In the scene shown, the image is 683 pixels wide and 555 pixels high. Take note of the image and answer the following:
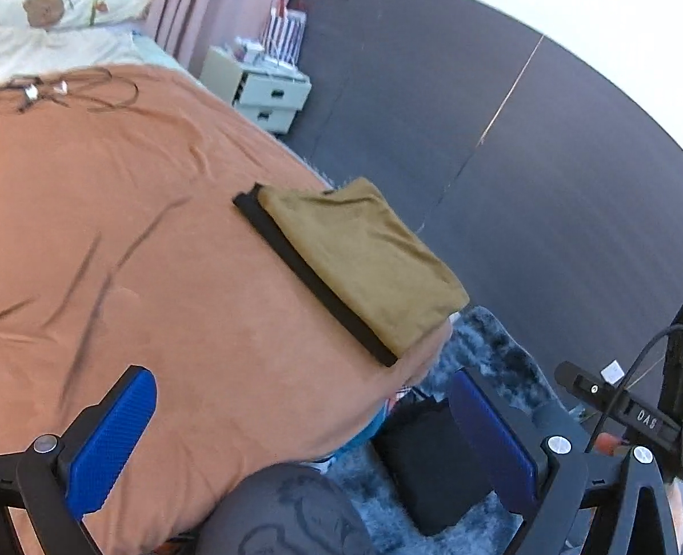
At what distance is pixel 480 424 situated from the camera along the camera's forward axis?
0.336ft

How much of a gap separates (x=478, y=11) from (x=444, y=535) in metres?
1.814

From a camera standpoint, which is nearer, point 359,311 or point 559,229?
point 359,311

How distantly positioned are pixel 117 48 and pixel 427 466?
1.585m

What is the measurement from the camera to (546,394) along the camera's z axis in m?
1.319

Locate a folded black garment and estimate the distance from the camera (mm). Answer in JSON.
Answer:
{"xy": [309, 278], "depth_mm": 519}

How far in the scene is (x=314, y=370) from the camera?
43.1 cm

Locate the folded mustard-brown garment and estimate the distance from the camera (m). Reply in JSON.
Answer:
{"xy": [363, 263], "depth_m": 0.556}

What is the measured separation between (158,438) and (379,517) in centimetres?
68.0

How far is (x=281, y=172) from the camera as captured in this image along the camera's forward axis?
0.724 m

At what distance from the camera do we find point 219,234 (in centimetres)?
50.8

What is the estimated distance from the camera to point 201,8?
3.952 ft

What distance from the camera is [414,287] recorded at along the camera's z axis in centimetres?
57.0

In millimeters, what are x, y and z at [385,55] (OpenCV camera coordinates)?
(228, -998, 1370)

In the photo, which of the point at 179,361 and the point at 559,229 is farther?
the point at 559,229

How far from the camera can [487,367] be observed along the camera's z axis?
1.348 m

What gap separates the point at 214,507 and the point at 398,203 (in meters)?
1.459

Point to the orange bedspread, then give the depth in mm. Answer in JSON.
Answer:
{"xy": [69, 240], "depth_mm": 358}

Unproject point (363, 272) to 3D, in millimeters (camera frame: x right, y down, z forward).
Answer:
(34, -8, 539)

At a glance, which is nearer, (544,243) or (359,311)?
(359,311)
